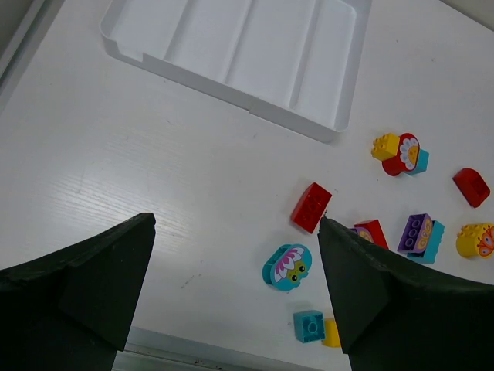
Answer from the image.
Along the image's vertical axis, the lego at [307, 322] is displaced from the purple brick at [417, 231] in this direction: down.
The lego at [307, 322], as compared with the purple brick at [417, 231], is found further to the left in the image.
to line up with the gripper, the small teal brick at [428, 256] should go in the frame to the left.
